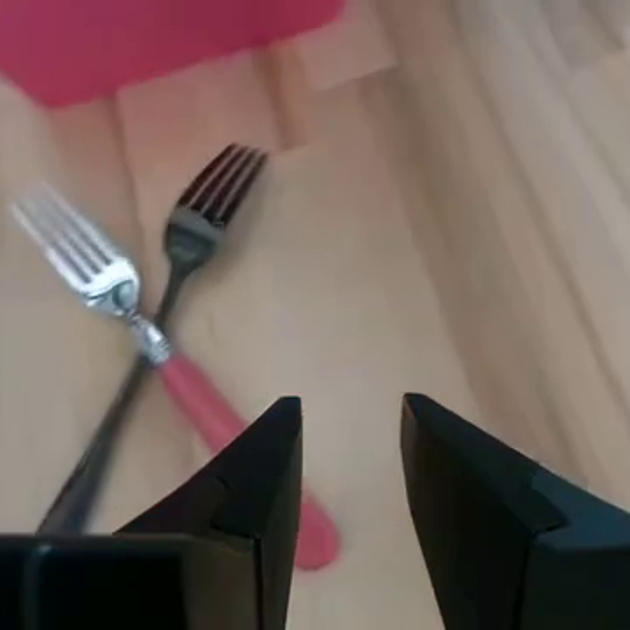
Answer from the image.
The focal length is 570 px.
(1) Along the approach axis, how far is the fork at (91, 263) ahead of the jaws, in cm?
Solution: I'd say 14.8 centimetres.
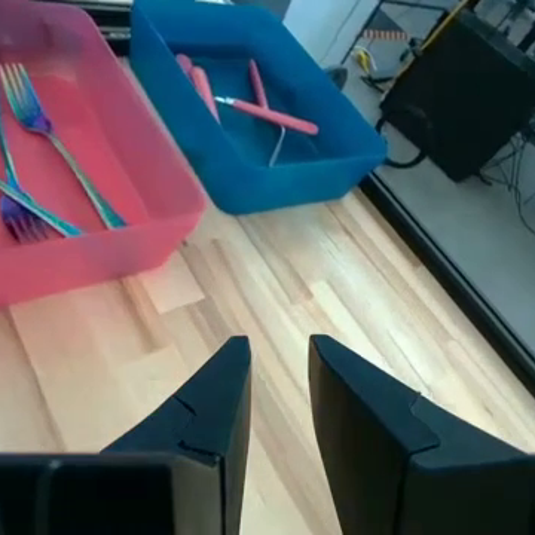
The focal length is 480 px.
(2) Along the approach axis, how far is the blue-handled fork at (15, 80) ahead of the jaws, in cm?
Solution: I'd say 35.0 centimetres.
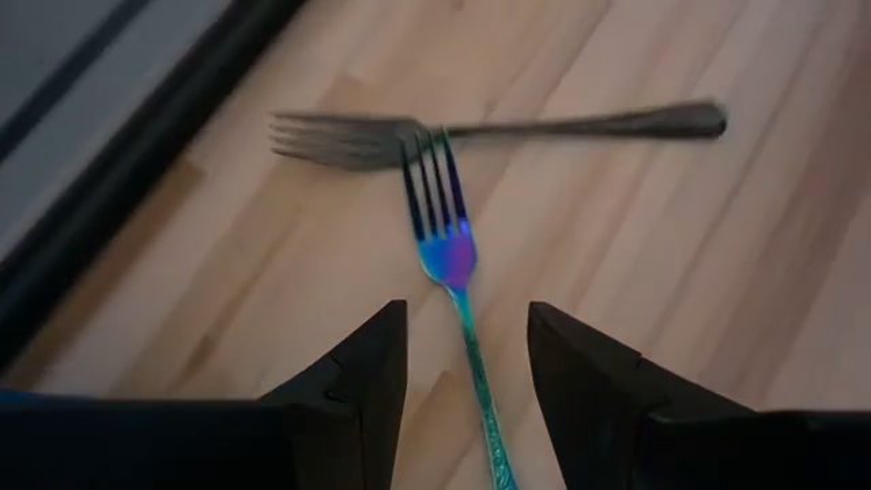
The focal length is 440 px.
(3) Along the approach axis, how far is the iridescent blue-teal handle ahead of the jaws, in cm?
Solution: I'd say 4.1 centimetres.
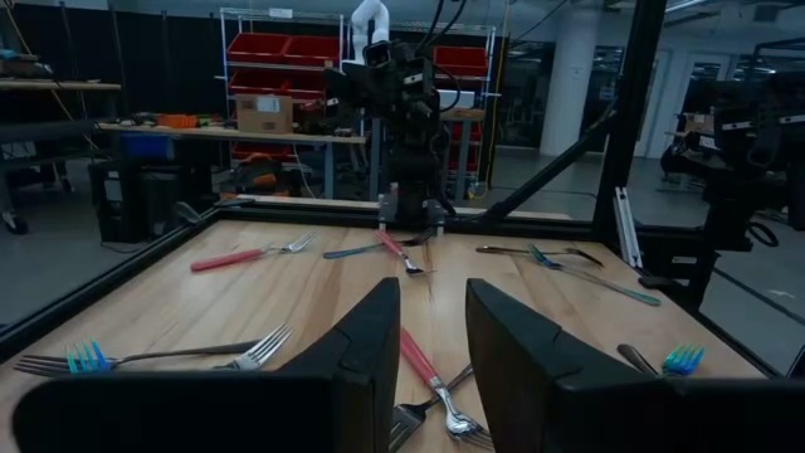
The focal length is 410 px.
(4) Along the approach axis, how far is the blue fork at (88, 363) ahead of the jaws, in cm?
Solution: I'd say 20.1 centimetres.
